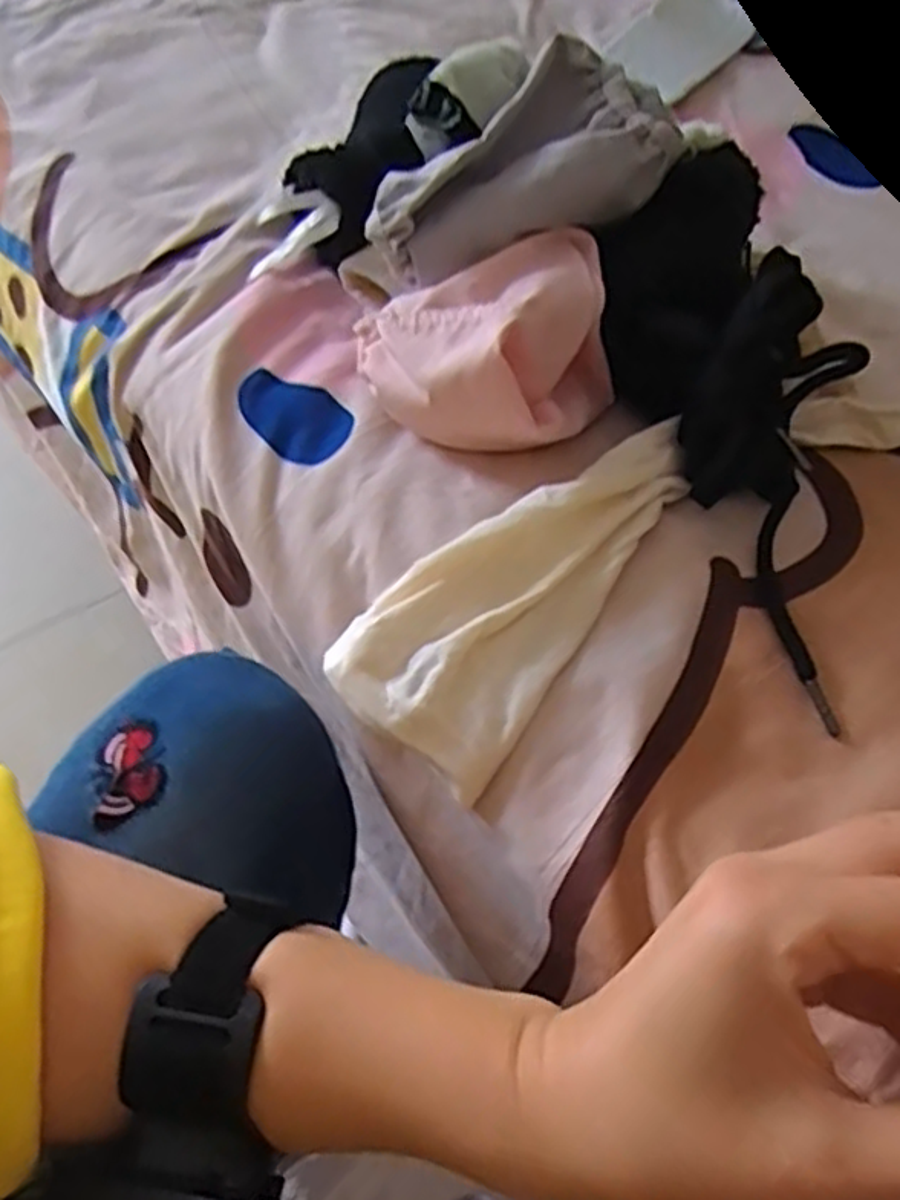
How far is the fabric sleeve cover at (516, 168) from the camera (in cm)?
39.7
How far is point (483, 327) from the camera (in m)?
0.353
